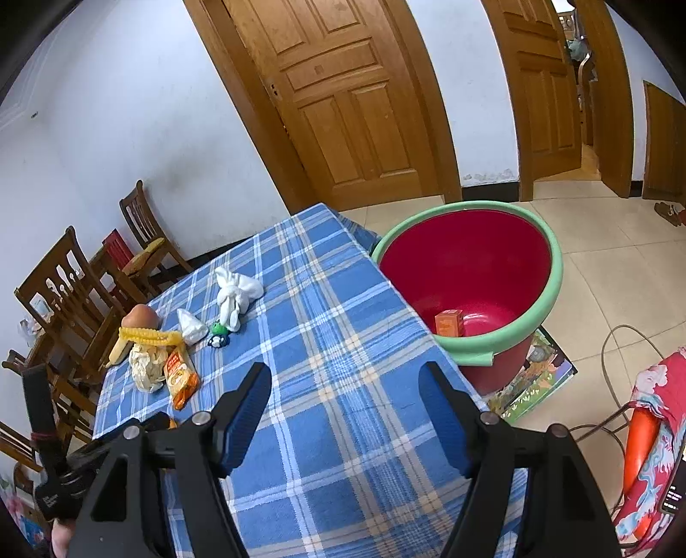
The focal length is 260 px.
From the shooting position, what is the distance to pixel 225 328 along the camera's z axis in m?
0.300

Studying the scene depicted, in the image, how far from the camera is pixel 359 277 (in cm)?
29.9

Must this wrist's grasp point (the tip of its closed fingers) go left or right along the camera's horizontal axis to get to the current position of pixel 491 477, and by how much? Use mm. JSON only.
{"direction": "right", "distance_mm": 37}

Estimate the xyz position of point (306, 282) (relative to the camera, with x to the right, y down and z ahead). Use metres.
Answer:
(-0.046, -0.020, 0.324)

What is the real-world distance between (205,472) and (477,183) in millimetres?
1499

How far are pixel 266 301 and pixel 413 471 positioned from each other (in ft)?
0.850

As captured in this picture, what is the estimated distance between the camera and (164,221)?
1616 millimetres

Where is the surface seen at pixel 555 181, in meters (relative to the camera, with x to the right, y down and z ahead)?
(1.388, -0.764, 1.177)

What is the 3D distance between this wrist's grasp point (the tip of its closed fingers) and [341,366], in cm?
9.6

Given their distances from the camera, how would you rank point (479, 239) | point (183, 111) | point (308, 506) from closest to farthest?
point (308, 506) → point (479, 239) → point (183, 111)

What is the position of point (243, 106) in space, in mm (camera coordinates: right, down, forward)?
(-516, -990, 1022)

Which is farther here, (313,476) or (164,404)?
(164,404)

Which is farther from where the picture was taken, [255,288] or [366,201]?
[366,201]

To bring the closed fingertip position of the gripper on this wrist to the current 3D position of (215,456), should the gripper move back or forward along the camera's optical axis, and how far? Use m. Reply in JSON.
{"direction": "back", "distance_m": 0.067}

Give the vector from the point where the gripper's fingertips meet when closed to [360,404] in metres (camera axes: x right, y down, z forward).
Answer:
(0.012, 0.045, 0.062)

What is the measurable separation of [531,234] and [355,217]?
4.556 feet

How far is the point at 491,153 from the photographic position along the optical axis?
1026mm

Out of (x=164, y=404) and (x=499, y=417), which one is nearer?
(x=499, y=417)

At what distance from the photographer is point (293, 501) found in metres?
0.147

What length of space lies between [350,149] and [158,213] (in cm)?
147.7

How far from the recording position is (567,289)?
2.393 feet

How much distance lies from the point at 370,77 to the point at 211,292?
136.5cm

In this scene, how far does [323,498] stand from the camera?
0.145 metres

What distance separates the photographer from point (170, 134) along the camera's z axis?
1.119 meters

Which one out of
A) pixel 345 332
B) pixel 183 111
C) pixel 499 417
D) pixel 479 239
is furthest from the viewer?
pixel 183 111

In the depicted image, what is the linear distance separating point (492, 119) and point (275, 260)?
125.2 cm

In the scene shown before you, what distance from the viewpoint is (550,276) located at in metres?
0.205
